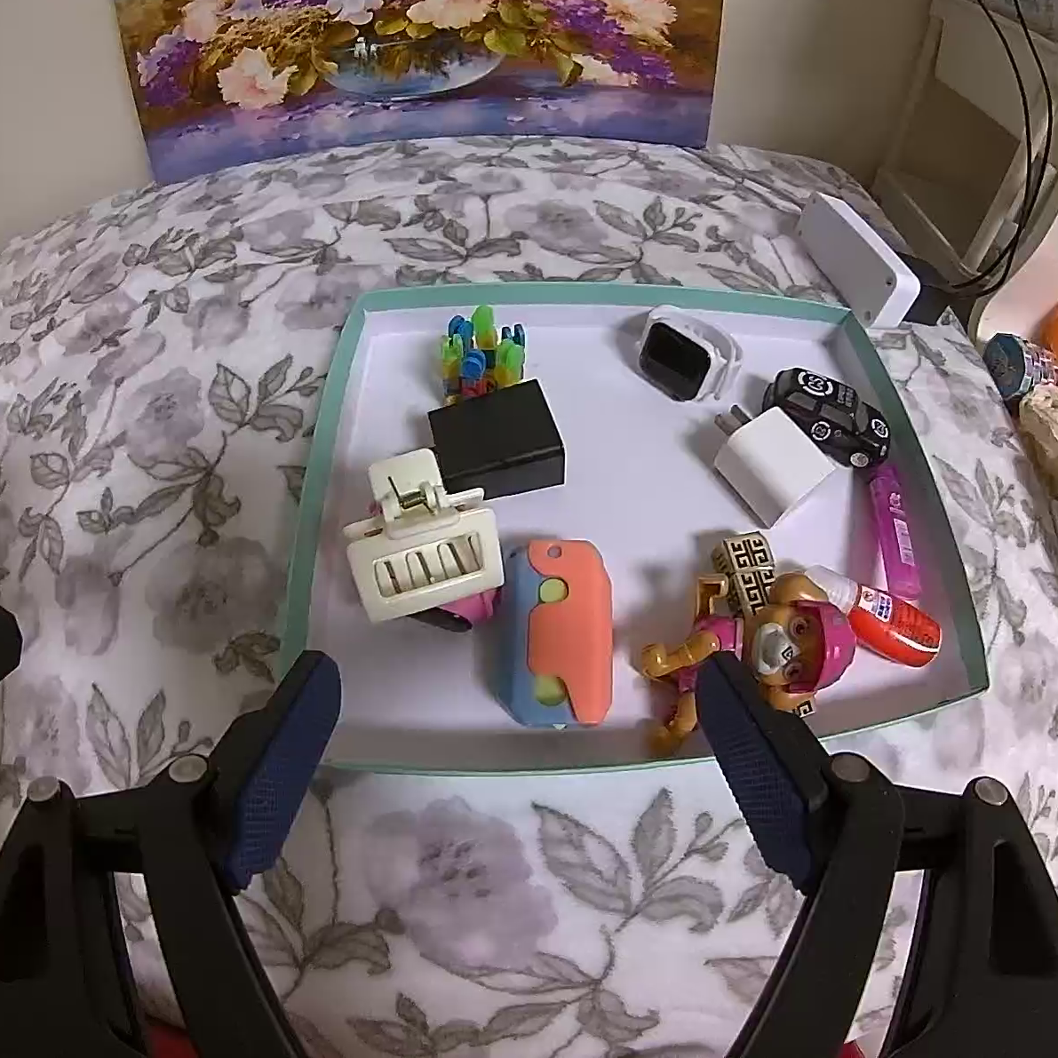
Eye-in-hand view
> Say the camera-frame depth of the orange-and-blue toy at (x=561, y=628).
0.192 metres
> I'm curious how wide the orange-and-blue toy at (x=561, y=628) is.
0.042 metres
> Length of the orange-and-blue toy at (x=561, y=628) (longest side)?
0.070 metres
